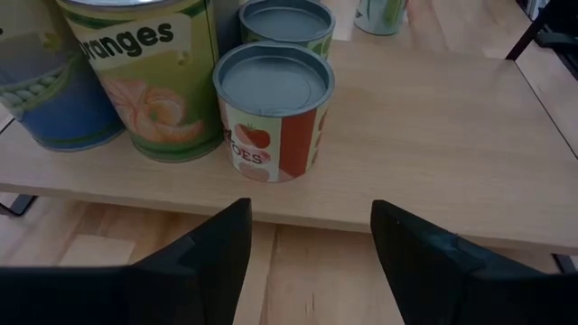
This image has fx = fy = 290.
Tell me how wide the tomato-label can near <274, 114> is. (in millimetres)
59 millimetres.
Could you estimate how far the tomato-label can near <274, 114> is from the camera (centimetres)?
14.6 centimetres.
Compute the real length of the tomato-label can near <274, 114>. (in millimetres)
86 millimetres.
